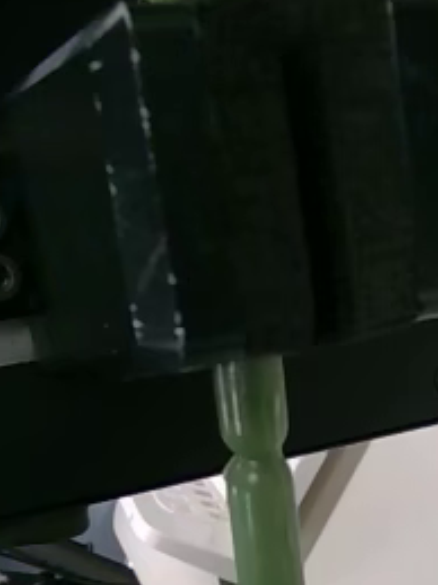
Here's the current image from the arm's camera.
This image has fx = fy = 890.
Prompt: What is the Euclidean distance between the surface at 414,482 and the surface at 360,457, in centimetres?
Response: Estimated: 7.9 cm.

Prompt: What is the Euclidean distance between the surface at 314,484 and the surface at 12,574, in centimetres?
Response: Estimated: 58.2 cm.

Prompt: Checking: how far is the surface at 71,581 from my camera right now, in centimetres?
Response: Around 116.0 cm.

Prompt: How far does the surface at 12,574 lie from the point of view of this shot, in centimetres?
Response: That's 114.9 cm.

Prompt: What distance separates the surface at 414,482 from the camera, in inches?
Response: I'd estimate 24.7 in.

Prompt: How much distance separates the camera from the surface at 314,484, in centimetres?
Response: Approximately 73.8 cm.

